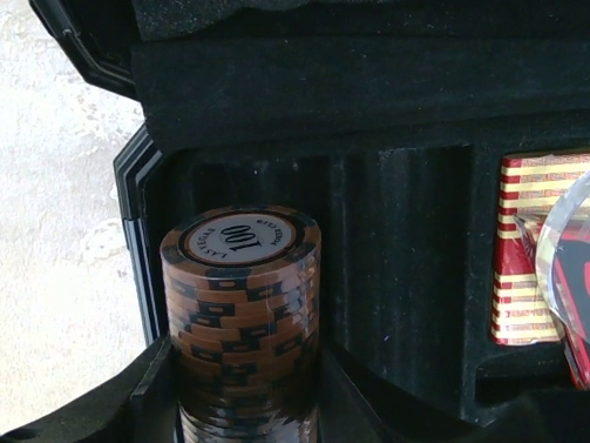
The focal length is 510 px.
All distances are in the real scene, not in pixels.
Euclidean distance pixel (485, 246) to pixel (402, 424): 10.8 centimetres
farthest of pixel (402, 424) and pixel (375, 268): pixel (375, 268)
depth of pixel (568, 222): 15.6 centimetres
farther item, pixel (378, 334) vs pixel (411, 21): pixel (378, 334)
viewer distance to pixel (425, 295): 18.7 centimetres
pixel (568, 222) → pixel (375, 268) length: 6.2 centimetres
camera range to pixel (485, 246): 17.1 centimetres
